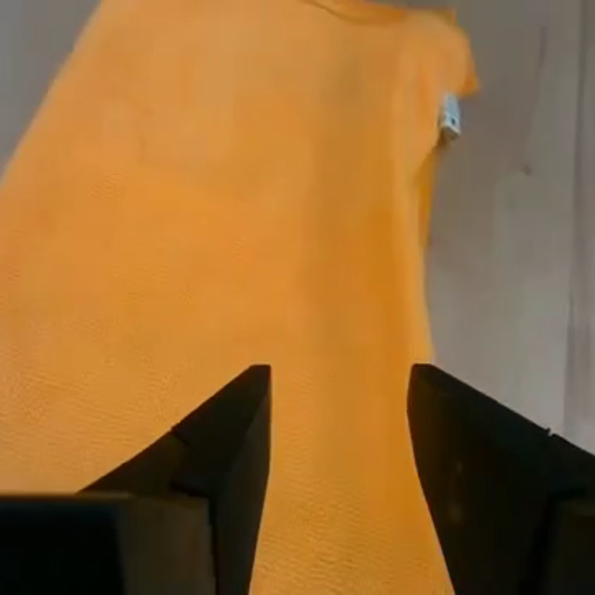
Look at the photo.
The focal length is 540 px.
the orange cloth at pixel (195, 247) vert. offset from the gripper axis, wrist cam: 0.2 cm up
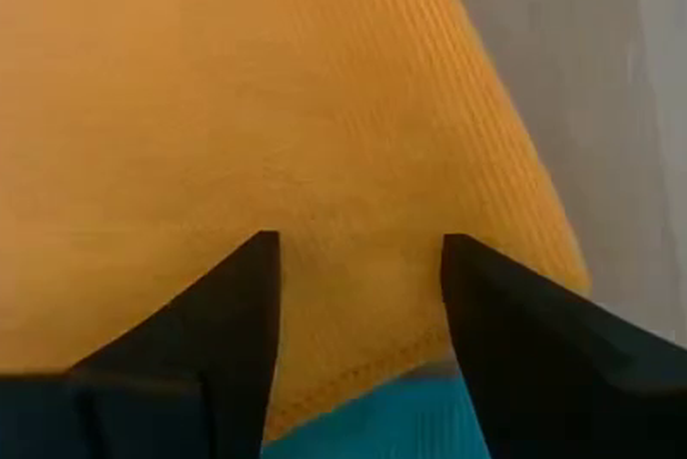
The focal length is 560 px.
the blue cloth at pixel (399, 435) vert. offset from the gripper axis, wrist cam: 3.6 cm down
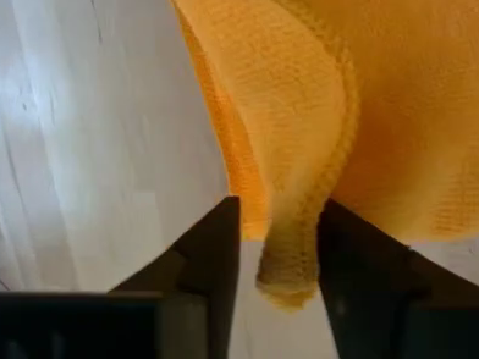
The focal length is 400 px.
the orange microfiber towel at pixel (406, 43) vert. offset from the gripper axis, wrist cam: 4.3 cm up
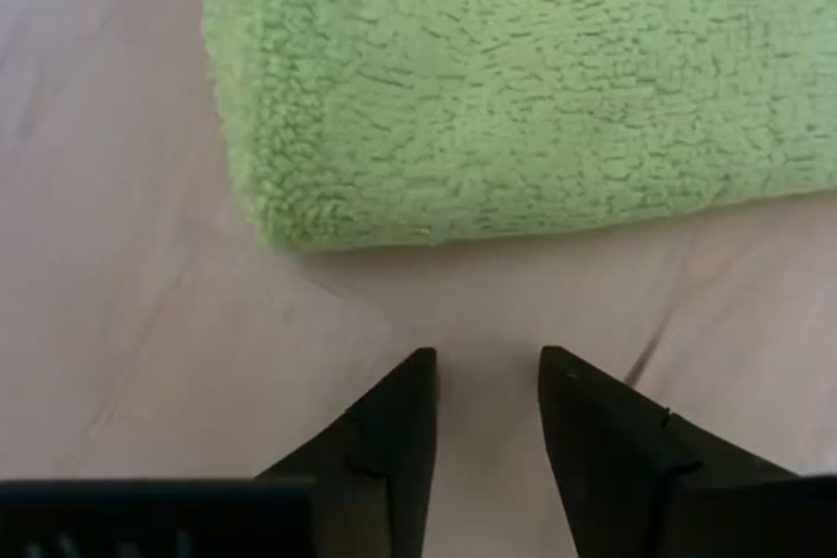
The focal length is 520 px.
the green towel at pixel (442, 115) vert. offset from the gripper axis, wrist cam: 5.2 cm up
